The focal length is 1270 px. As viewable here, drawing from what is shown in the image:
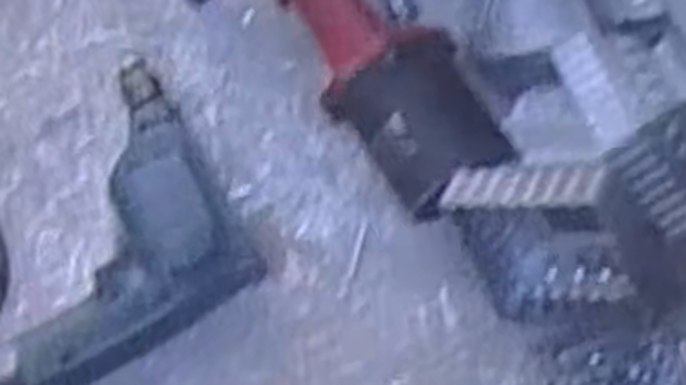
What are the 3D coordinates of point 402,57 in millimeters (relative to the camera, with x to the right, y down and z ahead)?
(37, -85, 798)

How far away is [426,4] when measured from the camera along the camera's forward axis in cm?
94.7

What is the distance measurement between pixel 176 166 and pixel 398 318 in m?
0.170

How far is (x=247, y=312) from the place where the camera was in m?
0.804

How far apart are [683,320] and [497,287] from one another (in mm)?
116

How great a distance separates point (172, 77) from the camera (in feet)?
2.974

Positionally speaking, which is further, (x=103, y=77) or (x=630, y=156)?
(x=103, y=77)

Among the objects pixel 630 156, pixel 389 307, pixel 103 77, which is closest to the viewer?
pixel 630 156

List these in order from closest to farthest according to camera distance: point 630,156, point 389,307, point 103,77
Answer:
1. point 630,156
2. point 389,307
3. point 103,77

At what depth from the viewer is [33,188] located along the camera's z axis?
86.5 centimetres

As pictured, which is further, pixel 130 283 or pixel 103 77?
pixel 103 77

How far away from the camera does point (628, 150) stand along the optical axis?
730mm

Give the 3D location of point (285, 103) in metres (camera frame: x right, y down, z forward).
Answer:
(-0.040, -0.063, 0.895)

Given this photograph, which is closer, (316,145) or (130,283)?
(130,283)

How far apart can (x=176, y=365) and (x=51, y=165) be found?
0.181 meters

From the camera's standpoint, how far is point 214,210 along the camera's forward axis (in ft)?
2.669

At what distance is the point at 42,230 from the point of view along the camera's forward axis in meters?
0.847

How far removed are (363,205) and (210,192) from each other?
10.1 centimetres

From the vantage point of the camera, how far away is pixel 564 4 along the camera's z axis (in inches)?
32.55

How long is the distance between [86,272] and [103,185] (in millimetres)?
65

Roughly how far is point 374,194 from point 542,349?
0.508ft

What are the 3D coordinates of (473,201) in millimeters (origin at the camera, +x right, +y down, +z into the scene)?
(75, 5, 730)

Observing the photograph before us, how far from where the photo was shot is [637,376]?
767 millimetres
